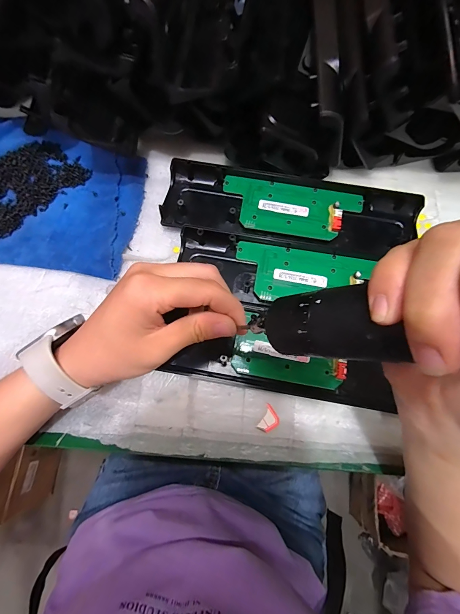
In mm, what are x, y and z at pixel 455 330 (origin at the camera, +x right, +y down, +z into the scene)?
(68, 7, 92)

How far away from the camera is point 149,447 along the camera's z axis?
262mm

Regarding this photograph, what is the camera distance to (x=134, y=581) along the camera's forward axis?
0.250m

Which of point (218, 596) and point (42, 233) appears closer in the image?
point (218, 596)

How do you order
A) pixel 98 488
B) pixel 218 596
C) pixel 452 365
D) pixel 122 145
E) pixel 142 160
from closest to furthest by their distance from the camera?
pixel 452 365, pixel 218 596, pixel 122 145, pixel 142 160, pixel 98 488

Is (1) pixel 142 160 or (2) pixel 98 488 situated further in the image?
(2) pixel 98 488

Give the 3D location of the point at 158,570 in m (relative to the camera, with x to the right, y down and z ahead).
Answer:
(-0.062, 0.225, 0.263)

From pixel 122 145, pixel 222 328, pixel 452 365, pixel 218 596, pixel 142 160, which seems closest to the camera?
pixel 452 365

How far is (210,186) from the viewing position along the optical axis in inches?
12.43

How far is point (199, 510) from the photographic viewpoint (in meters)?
0.347

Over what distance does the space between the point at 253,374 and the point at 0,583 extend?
1.149 m

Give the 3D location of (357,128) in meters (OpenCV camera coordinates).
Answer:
(0.110, -0.155, 0.266)

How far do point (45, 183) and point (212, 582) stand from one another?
39.8 centimetres

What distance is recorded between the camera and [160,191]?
317 mm

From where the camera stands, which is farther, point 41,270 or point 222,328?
point 41,270

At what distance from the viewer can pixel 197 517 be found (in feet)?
1.112

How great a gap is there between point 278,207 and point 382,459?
0.245 meters

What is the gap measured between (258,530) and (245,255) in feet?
0.989

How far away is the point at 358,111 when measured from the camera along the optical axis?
262 mm

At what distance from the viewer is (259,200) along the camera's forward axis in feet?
1.000

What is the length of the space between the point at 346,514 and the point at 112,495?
0.846m

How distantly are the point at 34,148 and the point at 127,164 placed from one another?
0.101 m

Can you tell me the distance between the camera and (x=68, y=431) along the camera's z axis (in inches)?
10.46
